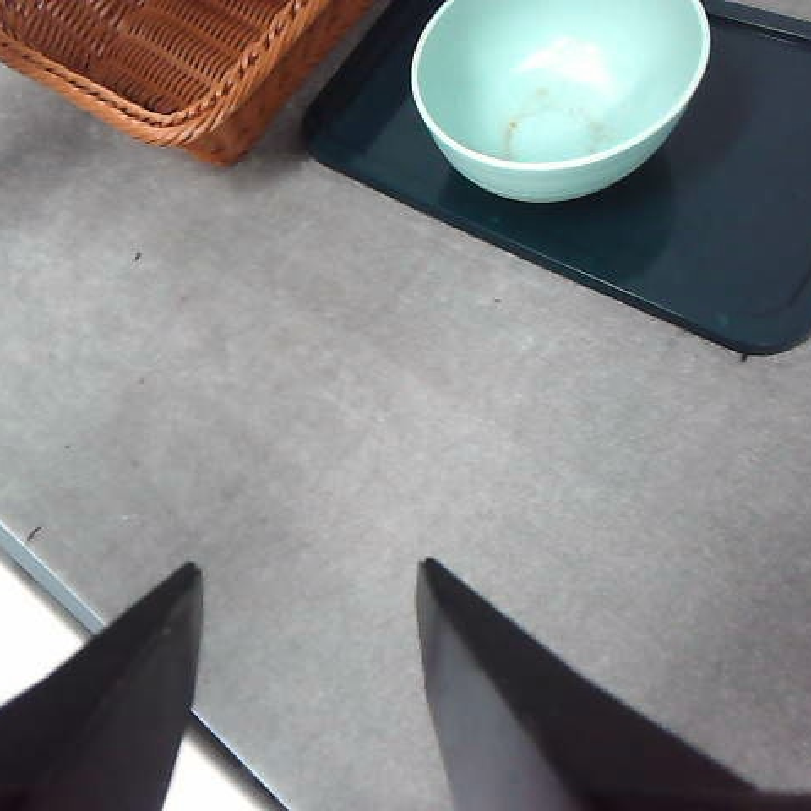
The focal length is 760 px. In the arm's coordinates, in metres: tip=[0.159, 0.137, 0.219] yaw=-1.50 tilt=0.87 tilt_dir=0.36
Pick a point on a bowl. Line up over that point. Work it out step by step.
Bowl: pixel (560, 92)
Where the gripper would land: (466, 697)
Gap right in the image: about 0.071 m
Gap up in the image: about 0.277 m
Image right, in the arm's axes = (cos(yaw), sin(yaw)) = (cos(-1.50), sin(-1.50)) = (0.071, -0.997)
Image up, in the arm's axes = (-sin(yaw), cos(yaw)) = (0.997, 0.071)
Move = gap right * image right + gap up * image up = 0.071 * (0.071, -0.997) + 0.277 * (0.997, 0.071) = (0.281, -0.051) m
Goal = tip + move = (0.159, 0.137) + (0.281, -0.051) = (0.440, 0.086) m
Length of the move = sqrt(0.281^2 + (-0.051)^2) = 0.286 m
Lined up before the move (within 0.02 m)? 0.286 >= 0.02, so no
